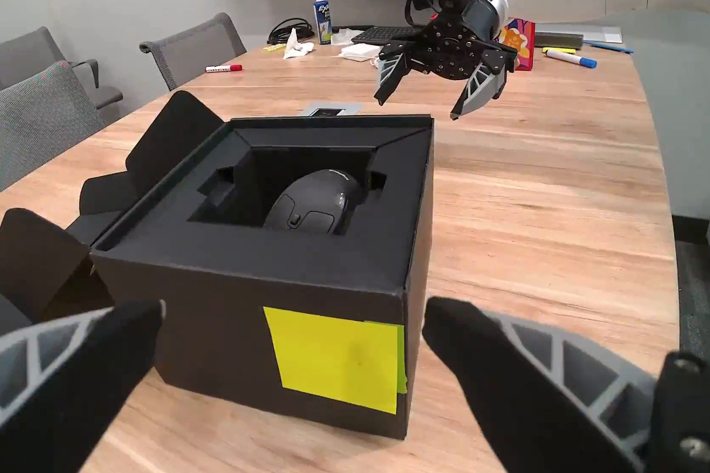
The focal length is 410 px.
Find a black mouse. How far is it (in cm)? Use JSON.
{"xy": [316, 202], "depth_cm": 32.7}
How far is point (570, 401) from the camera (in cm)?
6.3
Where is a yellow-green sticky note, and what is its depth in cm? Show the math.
Pixel: (342, 360)
Edges: (275, 353), (404, 370)
Apparent span = √((404 − 275)² + (370 − 353)²) = 130 px
Real span ≈ 7.9 cm
Depth = focal length × real span ÷ apparent span = 410 × 7.9 ÷ 130 = 24.9 cm
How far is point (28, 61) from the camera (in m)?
2.212
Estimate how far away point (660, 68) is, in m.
1.078
